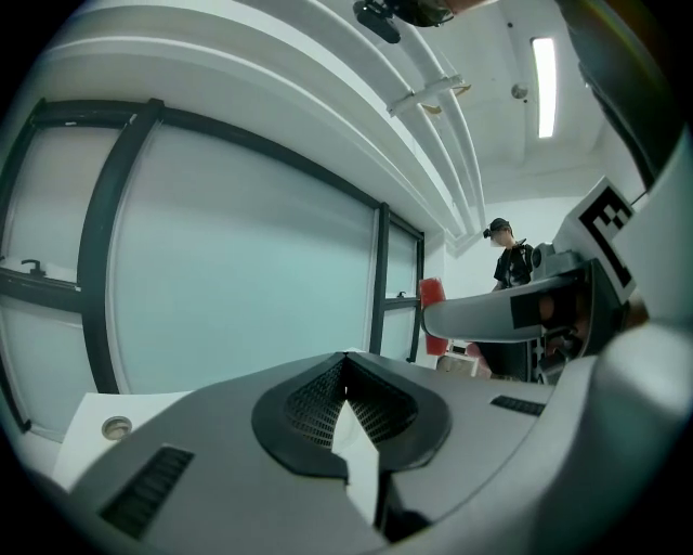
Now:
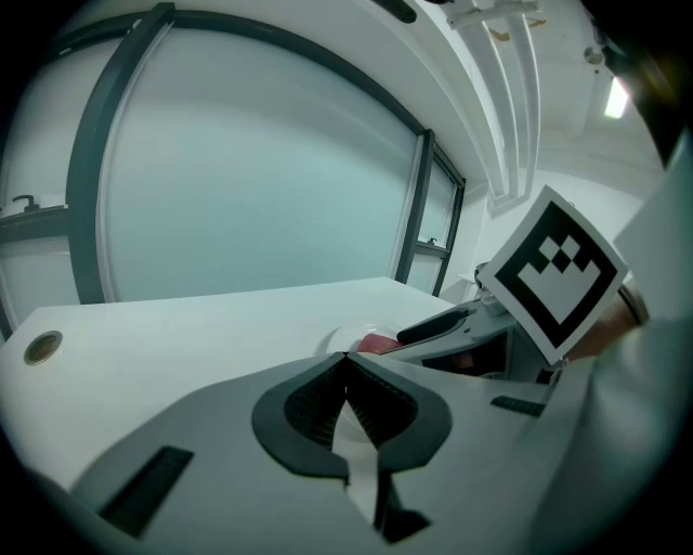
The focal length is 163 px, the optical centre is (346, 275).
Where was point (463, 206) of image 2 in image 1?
[426, 256]
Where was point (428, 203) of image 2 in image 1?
[390, 263]
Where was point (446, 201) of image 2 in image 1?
[409, 255]
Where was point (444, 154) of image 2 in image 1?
[399, 218]
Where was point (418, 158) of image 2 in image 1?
[376, 228]
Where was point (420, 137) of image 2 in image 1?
[376, 210]
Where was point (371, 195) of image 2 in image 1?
[338, 271]
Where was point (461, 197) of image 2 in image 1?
[422, 249]
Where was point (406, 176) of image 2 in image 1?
[368, 246]
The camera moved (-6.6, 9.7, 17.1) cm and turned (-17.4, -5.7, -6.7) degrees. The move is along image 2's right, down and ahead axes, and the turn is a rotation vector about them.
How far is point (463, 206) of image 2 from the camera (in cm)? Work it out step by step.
Match in image 1: (426, 256)
Lens distortion: too large to triangulate
Depth by eye ~ 150.0 cm
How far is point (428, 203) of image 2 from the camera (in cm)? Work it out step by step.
Match in image 1: (390, 263)
Lens distortion: too large to triangulate
Depth by eye ~ 123.7 cm
